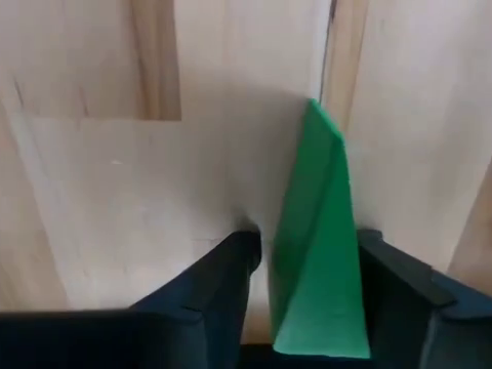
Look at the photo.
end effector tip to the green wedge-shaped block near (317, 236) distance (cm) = 2.9
